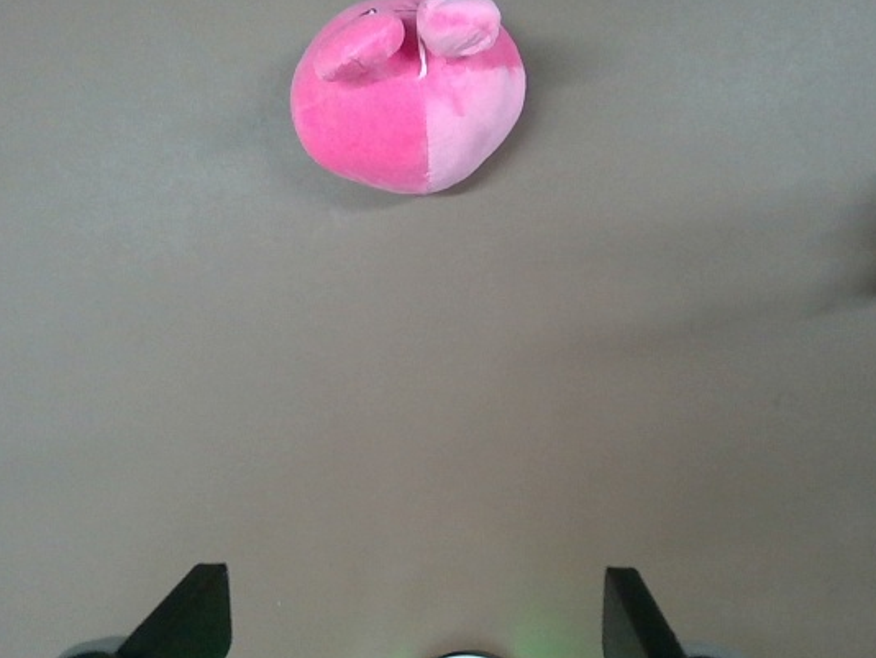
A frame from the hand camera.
- fingertip-to-pink round plush near (410, 82) lateral offset: 2.2 cm left
- end effector to the pink round plush near (410, 82) axial: 29.2 cm
